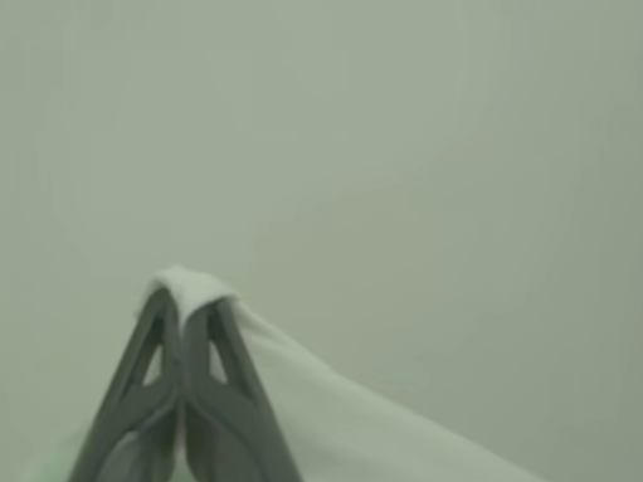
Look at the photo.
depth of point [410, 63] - 556 mm
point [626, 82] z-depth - 677 mm
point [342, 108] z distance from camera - 517 mm
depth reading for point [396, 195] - 536 mm
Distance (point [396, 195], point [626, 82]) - 290 mm
